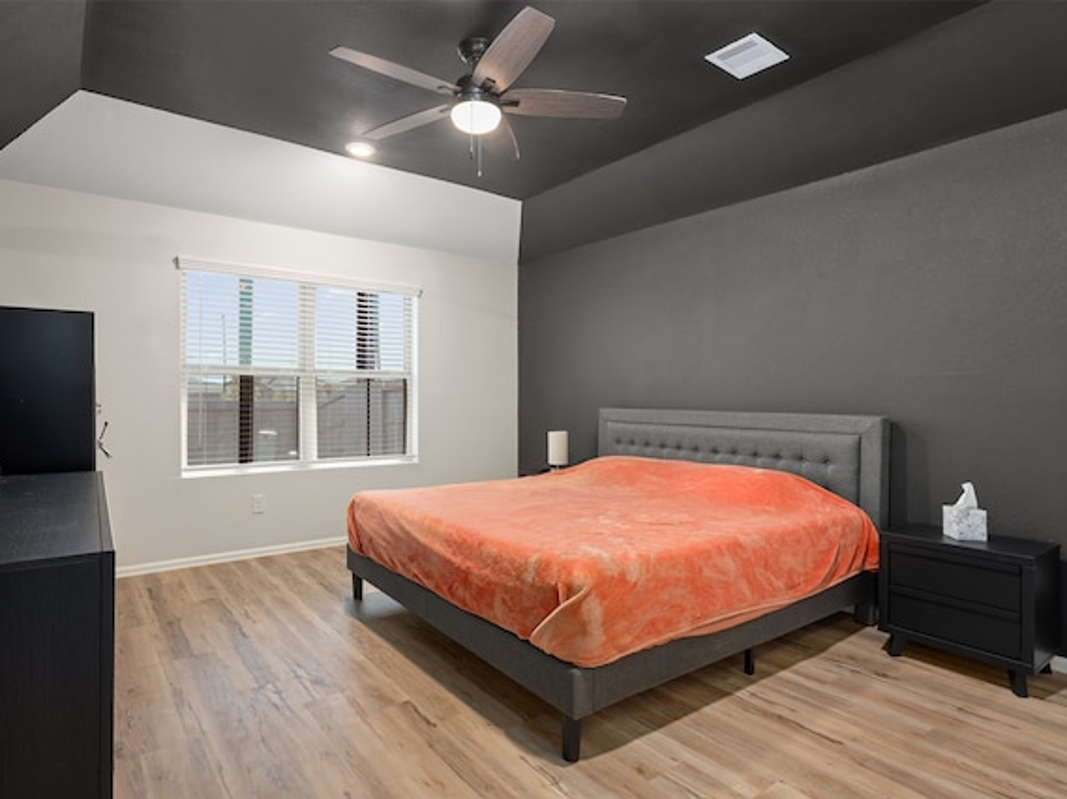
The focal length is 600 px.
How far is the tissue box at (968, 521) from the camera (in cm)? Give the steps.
Opposite edges: (942, 524), (987, 524)
Physical size ≈ 21.0 cm
Size in the image = 987 - 942 = 45 px
Depth = focal length * physical size / size in the image = 600 * 21.0 / 45 = 280.0 cm
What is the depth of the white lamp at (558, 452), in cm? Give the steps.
Opposite edges: (557, 430), (557, 469)
Physical size ≈ 32.6 cm
Size in the image = 469 - 430 = 39 px
Depth = focal length * physical size / size in the image = 600 * 32.6 / 39 = 501.5 cm
